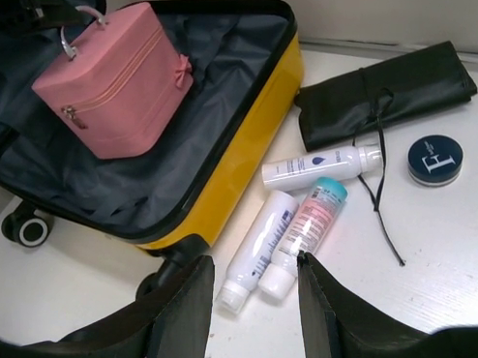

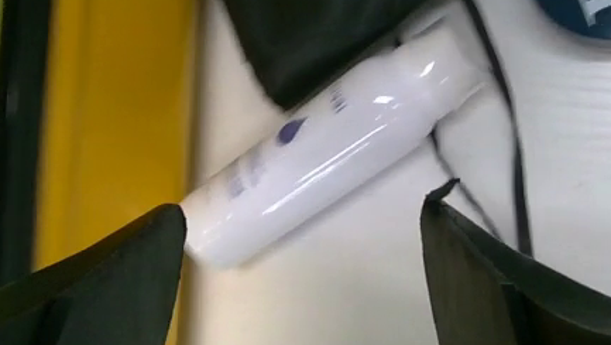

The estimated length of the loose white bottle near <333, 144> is 0.154m.
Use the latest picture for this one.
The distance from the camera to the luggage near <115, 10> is 0.249m.
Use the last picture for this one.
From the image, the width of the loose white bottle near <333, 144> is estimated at 0.042m.
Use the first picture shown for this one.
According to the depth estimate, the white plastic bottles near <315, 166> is 0.498m from the camera.
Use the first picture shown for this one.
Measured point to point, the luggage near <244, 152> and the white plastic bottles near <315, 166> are 0.096m apart.
